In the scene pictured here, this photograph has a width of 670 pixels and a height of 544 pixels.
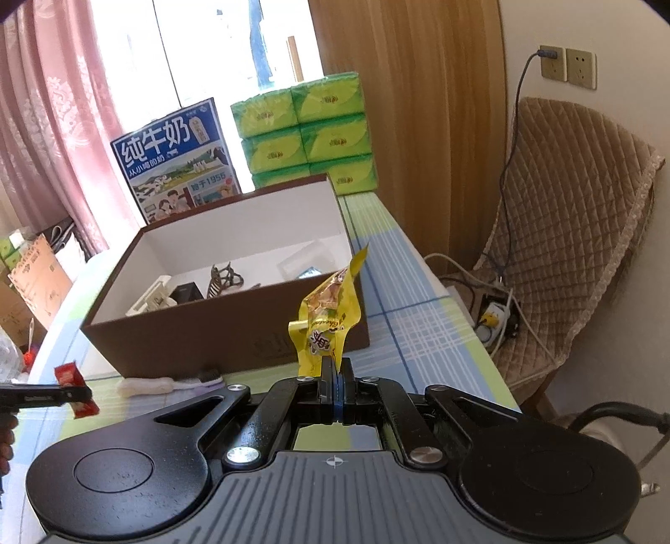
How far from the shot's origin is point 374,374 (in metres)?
0.327

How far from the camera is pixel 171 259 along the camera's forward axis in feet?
1.694

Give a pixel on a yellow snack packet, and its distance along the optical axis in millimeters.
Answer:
(329,318), 132 millimeters

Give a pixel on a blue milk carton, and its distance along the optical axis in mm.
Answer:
[176,168], 537 mm

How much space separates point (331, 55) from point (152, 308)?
1.975ft

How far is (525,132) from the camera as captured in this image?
0.579 m

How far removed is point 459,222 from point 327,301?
2.872 ft

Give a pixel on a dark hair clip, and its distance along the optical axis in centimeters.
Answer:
[224,278], 49.4 centimeters

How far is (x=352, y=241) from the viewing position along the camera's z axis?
514 millimetres

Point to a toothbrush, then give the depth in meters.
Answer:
(168,385), 0.344 meters

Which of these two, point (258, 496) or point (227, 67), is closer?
point (258, 496)

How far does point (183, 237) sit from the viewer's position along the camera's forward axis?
0.492 meters

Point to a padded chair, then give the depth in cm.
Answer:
(578,234), 50.8 cm

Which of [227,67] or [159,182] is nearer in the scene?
[159,182]

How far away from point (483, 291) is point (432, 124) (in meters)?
0.465

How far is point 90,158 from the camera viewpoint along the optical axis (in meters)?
1.156

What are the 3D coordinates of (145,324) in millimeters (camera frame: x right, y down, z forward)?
(-200, 37, 289)

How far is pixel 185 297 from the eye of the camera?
412 millimetres

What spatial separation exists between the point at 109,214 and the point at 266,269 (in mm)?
1482

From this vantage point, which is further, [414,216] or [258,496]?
[414,216]

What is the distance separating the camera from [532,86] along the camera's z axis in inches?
21.25

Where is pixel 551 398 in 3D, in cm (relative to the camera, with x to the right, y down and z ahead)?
(71.1, 35.2, 79.8)
